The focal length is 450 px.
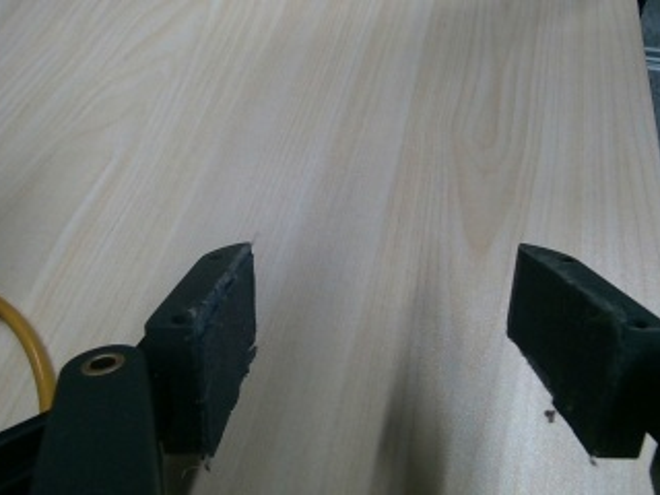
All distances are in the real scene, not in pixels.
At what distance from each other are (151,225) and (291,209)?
0.056 meters

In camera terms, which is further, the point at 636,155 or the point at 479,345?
the point at 636,155

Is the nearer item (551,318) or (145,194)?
(551,318)

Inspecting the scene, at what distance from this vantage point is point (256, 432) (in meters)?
0.139

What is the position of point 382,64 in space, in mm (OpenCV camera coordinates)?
(26, -91, 221)

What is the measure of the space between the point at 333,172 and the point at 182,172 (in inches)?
2.55

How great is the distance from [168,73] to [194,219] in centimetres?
9.4

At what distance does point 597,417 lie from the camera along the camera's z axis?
7.4 cm

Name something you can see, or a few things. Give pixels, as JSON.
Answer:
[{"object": "yellow ring", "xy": [5, 318]}]

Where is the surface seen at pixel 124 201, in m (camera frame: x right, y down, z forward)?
(-0.085, -0.019, 0.188)

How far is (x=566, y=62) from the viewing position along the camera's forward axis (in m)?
0.215

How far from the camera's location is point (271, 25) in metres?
0.243

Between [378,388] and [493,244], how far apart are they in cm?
7.0

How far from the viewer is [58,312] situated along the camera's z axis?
164 millimetres

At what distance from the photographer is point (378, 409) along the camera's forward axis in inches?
5.49

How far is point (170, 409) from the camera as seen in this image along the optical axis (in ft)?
0.241

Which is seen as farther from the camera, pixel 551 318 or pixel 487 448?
pixel 487 448

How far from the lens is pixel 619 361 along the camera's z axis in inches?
2.76
